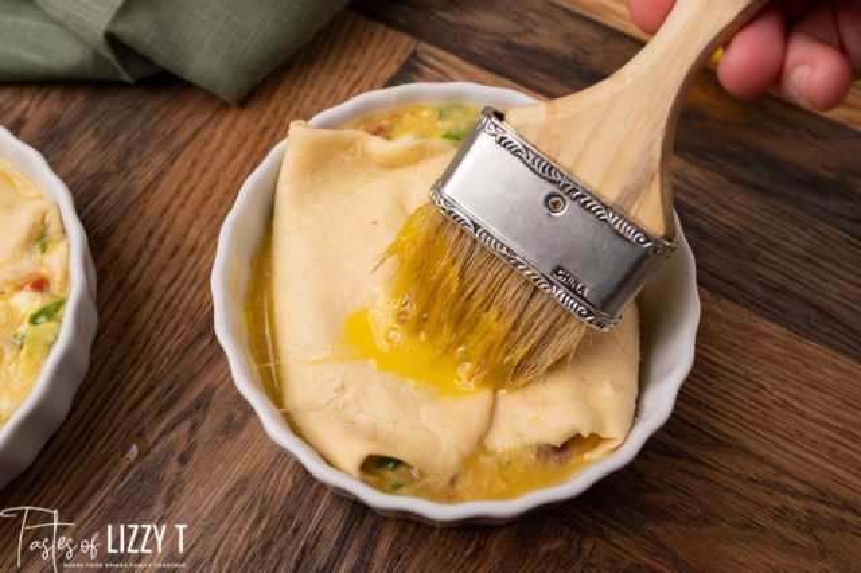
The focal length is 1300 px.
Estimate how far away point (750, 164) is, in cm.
39.5
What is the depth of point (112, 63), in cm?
39.7
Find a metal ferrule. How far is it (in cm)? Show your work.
Position in the image: (548, 223)
Edges: (459, 154), (637, 293)
Size in the image = √((637 − 459)² + (293 − 154)²) = 226 px
Actual size ≈ 5.1 cm
Depth = focal length × actual size / size in the image = 1300 × 5.1 / 226 = 29.3 cm
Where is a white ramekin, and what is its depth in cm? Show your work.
Position in the image: (655, 318)
Edges: (215, 257), (671, 398)
Size in the image = √((671 − 215)² + (398 − 257)²) = 477 px
Actual size ≈ 12.1 cm
Depth = focal length × actual size / size in the image = 1300 × 12.1 / 477 = 33.0 cm
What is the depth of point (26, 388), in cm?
33.0
